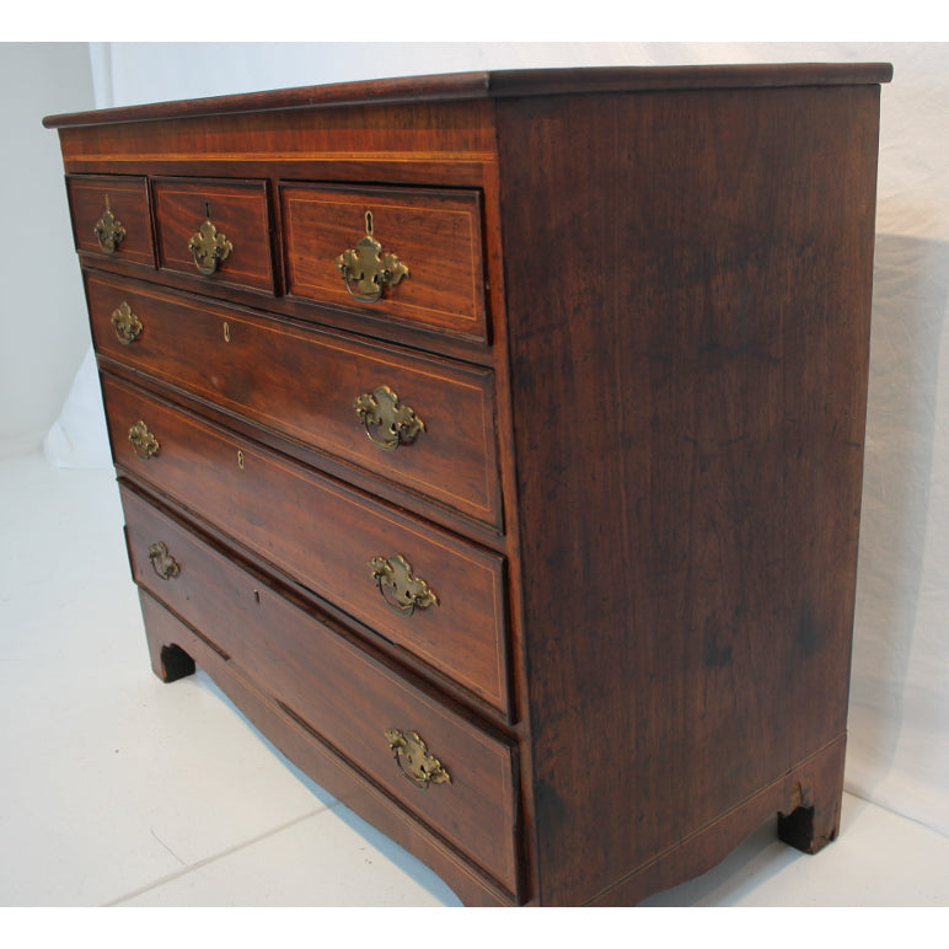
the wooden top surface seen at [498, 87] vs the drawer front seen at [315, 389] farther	The drawer front
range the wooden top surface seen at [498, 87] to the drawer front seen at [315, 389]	0.5 meters
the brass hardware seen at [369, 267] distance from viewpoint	1.9 meters
